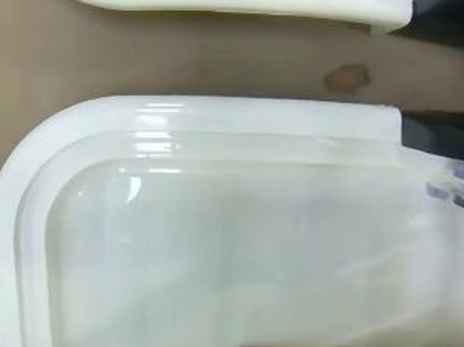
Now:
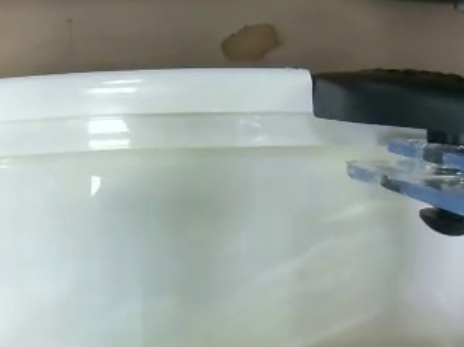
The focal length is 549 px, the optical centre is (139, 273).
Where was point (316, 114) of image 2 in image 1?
[402, 144]
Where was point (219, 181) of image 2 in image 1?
[317, 191]
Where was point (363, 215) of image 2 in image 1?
[427, 225]
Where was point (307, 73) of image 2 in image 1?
[397, 111]
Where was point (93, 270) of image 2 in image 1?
[210, 258]
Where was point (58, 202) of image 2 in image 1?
[187, 200]
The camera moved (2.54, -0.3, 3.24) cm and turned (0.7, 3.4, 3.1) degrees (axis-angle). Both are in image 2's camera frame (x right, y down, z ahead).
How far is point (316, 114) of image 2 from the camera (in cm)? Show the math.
In image 1: (402, 144)
Lens distortion: too large to triangulate
Depth ≈ 11.7 cm
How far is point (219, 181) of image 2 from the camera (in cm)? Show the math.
In image 1: (317, 191)
Lens distortion: too large to triangulate
Depth ≈ 14.2 cm
